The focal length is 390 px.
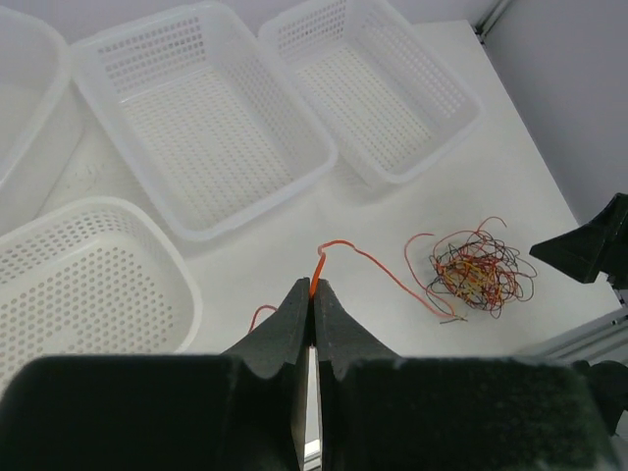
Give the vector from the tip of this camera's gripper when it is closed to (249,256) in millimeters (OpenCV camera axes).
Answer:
(-89, -1, 451)

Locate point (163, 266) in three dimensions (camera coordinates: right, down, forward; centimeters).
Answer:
(-20.6, 2.8, 54.7)

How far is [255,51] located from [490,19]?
641mm

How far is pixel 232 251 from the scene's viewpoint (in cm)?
59.8

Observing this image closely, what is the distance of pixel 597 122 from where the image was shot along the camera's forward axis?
2.399ft

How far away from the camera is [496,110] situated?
2.650ft

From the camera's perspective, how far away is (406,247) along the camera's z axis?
64.8 cm

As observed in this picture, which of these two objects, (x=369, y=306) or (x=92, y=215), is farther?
(x=369, y=306)

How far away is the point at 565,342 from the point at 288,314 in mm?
742

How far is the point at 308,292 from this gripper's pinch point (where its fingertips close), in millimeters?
28

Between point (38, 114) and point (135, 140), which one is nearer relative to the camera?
point (38, 114)

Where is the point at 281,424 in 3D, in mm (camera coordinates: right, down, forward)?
(-3, 24, 51)

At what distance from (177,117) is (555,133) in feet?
2.60

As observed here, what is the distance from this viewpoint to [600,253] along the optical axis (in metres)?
0.40

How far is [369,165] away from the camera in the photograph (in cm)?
57.4

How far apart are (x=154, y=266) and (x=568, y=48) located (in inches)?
35.21

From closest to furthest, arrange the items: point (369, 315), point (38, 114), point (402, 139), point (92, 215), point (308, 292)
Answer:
point (308, 292)
point (38, 114)
point (92, 215)
point (369, 315)
point (402, 139)

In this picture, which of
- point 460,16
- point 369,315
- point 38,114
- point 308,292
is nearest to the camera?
point 308,292

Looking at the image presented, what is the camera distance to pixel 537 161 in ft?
2.56

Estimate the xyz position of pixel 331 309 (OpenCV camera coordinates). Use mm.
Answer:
(7, 17, 106)

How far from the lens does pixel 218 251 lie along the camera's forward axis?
59.4 centimetres

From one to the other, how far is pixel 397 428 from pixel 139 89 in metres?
0.74

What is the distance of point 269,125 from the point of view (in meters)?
0.66

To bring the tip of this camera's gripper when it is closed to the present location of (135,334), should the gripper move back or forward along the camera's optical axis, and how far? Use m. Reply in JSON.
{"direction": "forward", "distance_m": 0.384}

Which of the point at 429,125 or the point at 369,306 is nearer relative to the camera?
the point at 369,306

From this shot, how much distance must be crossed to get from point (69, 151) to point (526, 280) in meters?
0.79

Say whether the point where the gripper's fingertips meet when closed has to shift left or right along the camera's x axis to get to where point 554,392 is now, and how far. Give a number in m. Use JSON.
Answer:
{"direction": "right", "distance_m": 0.021}
